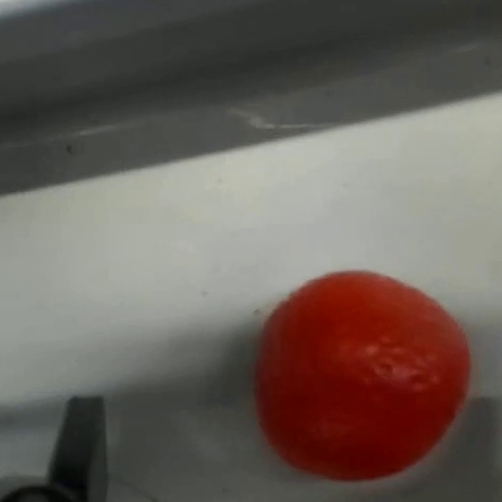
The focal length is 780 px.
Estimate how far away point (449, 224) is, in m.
0.169
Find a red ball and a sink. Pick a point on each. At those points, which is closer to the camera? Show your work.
Red ball: at (361, 377), depth ~ 15.6 cm
Sink: at (105, 239), depth ~ 17.9 cm
Depths: 15.6 < 17.9
Closer: red ball
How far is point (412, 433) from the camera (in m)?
0.159
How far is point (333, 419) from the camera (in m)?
0.159
